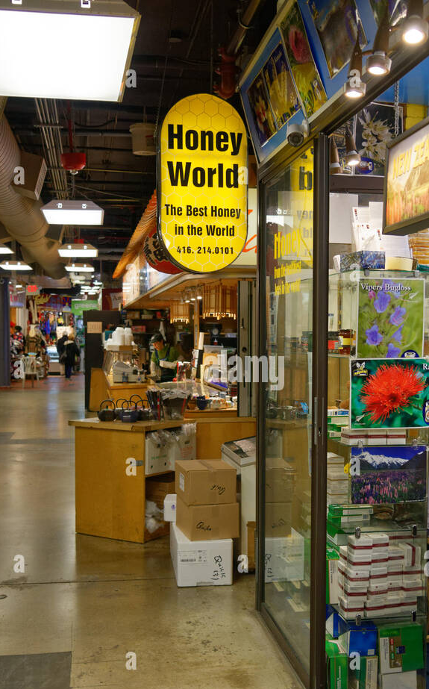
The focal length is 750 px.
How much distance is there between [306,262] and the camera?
3859 mm

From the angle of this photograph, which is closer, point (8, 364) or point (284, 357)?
point (284, 357)

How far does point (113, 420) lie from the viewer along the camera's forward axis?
6.46 m

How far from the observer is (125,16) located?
2.92m

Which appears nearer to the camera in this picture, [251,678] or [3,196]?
[251,678]

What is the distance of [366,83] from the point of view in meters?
2.98

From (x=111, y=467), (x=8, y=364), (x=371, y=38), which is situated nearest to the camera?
(x=371, y=38)

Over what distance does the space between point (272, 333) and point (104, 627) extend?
6.78 feet

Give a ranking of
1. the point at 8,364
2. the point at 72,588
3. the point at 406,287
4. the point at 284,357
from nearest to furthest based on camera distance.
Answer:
the point at 406,287, the point at 284,357, the point at 72,588, the point at 8,364

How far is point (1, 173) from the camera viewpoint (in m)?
7.35

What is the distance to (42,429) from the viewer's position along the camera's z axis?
13.7 metres

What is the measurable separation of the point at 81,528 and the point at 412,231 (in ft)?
14.5

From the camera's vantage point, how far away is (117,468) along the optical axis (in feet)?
20.4

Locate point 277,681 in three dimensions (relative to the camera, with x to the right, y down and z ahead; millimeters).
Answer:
(321, 1729, 3729)

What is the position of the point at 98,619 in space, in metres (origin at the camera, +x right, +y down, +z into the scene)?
(-0.72, 1.72, 4.59)

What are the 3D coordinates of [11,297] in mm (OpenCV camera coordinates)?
(-8321, -1892, 31464)

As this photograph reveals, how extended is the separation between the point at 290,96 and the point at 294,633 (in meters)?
2.83

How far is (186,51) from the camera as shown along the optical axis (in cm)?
772

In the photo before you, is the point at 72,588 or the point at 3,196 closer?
the point at 72,588

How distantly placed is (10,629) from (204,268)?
100 inches

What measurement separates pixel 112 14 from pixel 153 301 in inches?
511

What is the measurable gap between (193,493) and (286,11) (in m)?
3.07

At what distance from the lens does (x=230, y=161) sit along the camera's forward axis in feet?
16.5
